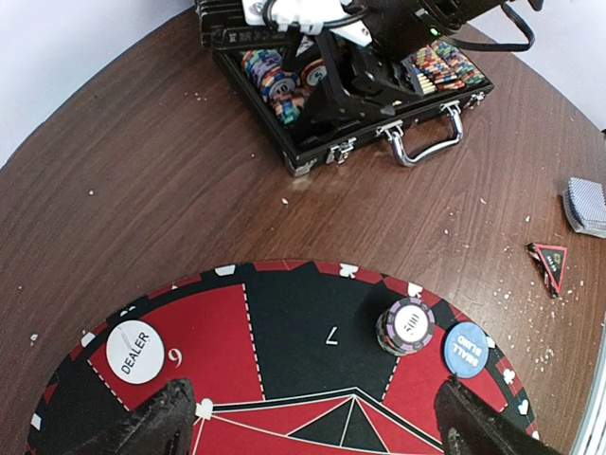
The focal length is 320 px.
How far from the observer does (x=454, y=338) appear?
241 millimetres

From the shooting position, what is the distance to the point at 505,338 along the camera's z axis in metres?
0.26

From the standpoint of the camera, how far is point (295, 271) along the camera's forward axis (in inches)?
9.61

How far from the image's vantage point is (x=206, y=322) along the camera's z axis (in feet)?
0.72

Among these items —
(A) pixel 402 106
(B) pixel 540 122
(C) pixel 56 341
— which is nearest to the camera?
(C) pixel 56 341

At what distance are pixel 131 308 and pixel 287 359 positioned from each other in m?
0.12

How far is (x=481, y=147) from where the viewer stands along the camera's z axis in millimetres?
332

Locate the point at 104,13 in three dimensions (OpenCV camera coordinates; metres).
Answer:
(-0.239, -0.256, 0.250)

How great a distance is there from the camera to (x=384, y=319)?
0.22 meters

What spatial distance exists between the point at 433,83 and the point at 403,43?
0.18 metres

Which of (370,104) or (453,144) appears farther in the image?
(453,144)

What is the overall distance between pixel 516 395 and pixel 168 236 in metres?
0.34

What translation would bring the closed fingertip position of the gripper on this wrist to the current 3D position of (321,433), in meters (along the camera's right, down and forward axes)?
(0.006, 0.092, 0.111)

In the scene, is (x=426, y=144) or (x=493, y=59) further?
(x=493, y=59)

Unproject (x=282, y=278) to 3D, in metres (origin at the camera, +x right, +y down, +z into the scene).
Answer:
(-0.023, 0.031, 0.241)

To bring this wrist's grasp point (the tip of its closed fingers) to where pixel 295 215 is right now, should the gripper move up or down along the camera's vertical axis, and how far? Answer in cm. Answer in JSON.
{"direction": "up", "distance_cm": 7.0}

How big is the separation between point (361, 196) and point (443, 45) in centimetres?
24.3

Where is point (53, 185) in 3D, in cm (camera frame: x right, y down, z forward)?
(-24.9, -5.0, 23.5)

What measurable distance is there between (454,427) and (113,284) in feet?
0.81

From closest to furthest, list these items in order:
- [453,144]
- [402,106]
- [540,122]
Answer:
[402,106], [453,144], [540,122]

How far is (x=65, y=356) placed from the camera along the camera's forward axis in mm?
188

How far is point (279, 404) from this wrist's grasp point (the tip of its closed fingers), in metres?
0.14

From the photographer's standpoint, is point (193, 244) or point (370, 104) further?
point (193, 244)

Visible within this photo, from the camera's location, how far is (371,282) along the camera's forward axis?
0.25m

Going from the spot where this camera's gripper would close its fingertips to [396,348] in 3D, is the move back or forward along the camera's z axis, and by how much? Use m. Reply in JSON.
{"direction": "forward", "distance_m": 0.123}

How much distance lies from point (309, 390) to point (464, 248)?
18.9 cm

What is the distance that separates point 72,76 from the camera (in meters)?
0.26
